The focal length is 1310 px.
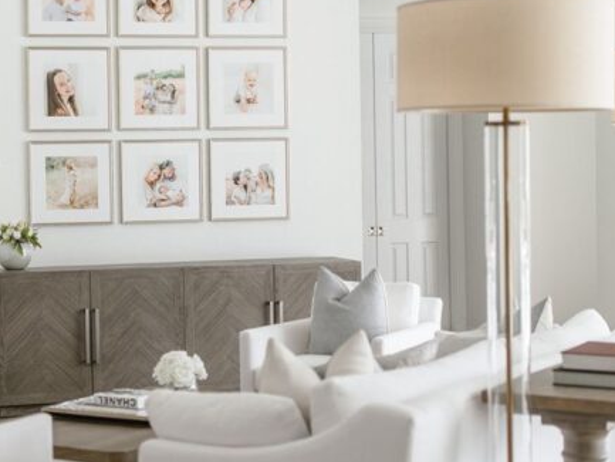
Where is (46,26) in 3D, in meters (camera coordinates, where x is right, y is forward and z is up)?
(-1.53, 7.59, 1.21)

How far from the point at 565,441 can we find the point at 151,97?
4.64 metres

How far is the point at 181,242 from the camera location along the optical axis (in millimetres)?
8004

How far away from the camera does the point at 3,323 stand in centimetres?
709

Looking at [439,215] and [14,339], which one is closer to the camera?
[14,339]

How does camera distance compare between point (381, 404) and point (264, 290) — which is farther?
point (264, 290)

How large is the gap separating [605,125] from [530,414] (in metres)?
4.72

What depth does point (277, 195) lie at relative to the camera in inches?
323

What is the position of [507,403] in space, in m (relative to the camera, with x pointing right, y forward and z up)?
(0.53, 3.60, -0.46)

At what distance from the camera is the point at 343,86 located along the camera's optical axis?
27.5 feet

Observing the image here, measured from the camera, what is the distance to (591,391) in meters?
3.74

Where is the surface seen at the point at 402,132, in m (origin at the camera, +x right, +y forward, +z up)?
(0.67, 9.49, 0.70)

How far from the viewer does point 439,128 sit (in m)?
9.61

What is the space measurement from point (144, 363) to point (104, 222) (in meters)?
0.96

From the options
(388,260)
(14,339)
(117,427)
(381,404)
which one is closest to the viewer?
(381,404)

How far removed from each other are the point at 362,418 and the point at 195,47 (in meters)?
4.93

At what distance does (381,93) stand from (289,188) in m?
1.54

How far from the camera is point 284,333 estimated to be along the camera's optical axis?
21.0 ft

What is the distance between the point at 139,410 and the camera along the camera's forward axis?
5.01m

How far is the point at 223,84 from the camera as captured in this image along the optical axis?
8.04m

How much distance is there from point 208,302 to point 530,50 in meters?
4.38

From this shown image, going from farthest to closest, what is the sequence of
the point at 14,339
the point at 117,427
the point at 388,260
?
the point at 388,260 > the point at 14,339 > the point at 117,427

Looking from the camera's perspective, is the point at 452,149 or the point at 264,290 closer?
the point at 264,290
